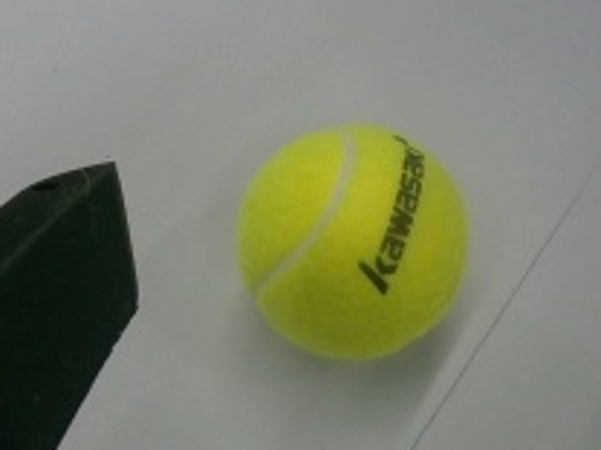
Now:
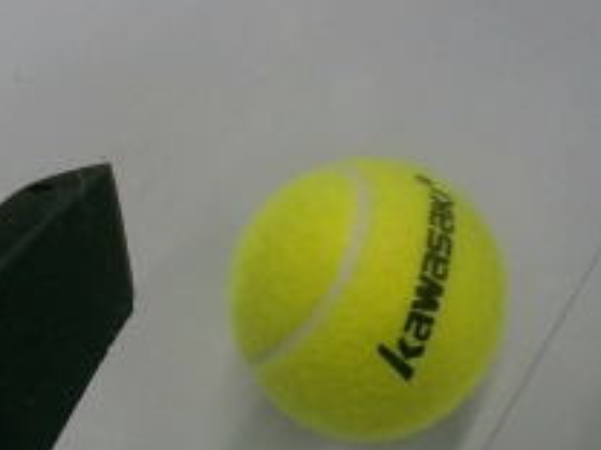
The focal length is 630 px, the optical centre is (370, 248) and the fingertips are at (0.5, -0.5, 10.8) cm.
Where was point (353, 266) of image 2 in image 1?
[340, 199]
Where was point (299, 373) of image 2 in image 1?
[294, 288]
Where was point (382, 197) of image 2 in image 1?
[365, 148]
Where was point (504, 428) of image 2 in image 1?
[470, 368]
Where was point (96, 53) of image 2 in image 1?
[118, 56]
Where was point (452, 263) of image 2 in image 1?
[420, 201]
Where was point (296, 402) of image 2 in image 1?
[291, 315]
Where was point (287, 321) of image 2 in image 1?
[285, 245]
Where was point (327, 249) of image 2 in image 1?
[319, 185]
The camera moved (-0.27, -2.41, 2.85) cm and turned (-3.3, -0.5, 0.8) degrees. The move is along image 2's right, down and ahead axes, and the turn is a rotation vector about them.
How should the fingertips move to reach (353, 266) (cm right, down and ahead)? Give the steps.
Match in image 1: (340, 199)
Lens distortion: small
Without the rotation = (340, 199) rotated by (3.3, 0.5, -0.8) degrees = (344, 163)
Disparity in y = 163 - 266 = -103 px
Pixels from centre = 163 - 248 = -85 px
Depth = (focal length × move down - pixels from centre × move ahead) / disparity = (630 × (-2.41) - (-85) × 2.85) / (-103) = (-1518.3 - (-242.25)) / (-103) = -1276.05 / (-103) = 12.4 cm
Right of the camera = (x - centre x) × depth / focal length = (353 - 370) × 12.4 / 630 = -0.3 cm
Down from the camera = (y - centre y) × depth / focal length = (266 - 248) × 12.4 / 630 = 0.4 cm
From the fingertips = (right, down, depth) - fingertips = (-0.3, 0.4, 12.4) - (0.5, -0.5, 10.8) = (-0.8, 0.9, 1.6) cm
Would the fingertips close on that exact spot? maybe
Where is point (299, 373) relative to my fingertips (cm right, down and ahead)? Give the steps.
Match in image 1: (294, 288)
Lens distortion: small
Without the rotation = (294, 288) rotated by (3.3, 0.5, -0.8) degrees = (300, 253)
Disparity in y = 253 - 373 = -120 px
Pixels from centre = 253 - 248 = 5 px
Depth = (focal length × move down - pixels from centre × move ahead) / disparity = (630 × (-2.41) - 5 × 2.85) / (-120) = (-1518.3 - 14.25) / (-120) = -1532.55 / (-120) = 12.8 cm
Right of the camera = (x - centre x) × depth / focal length = (299 - 370) × 12.8 / 630 = -1.4 cm
Down from the camera = (y - centre y) × depth / focal length = (373 - 248) × 12.8 / 630 = 2.5 cm
From the fingertips = (right, down, depth) - fingertips = (-1.4, 2.5, 12.8) - (0.5, -0.5, 10.8) = (-1.9, 3.0, 2.0) cm
Would the fingertips close on that exact spot? no
